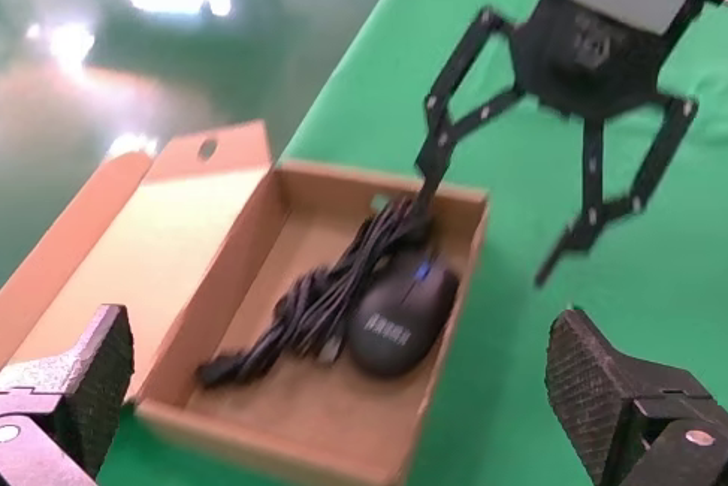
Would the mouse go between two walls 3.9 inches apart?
Yes.
